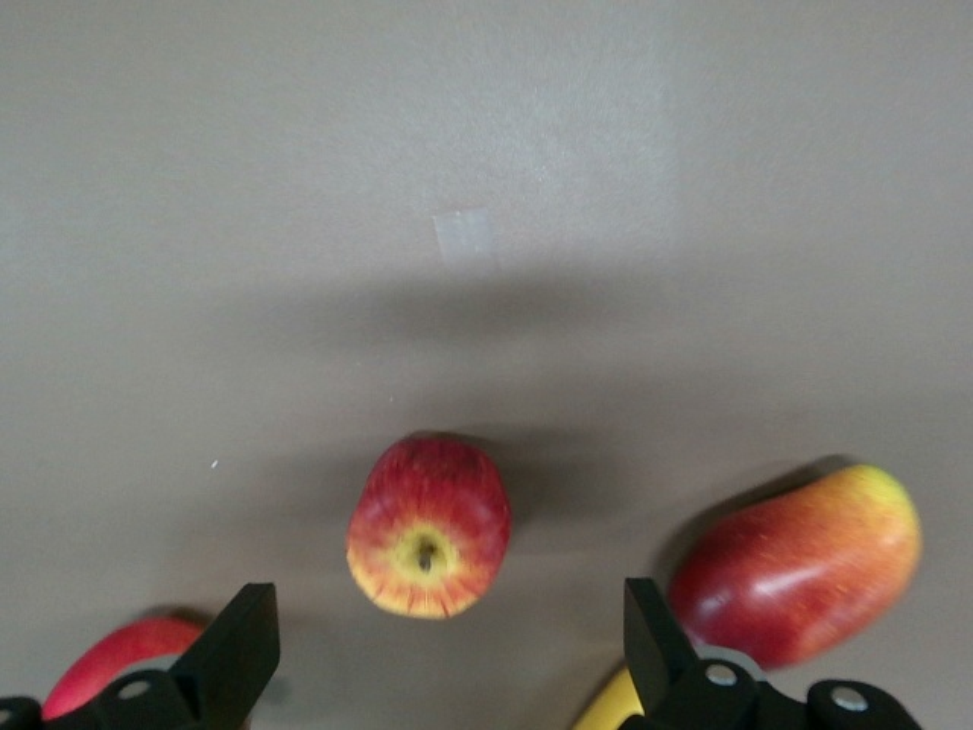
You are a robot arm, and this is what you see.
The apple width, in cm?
6.2 cm
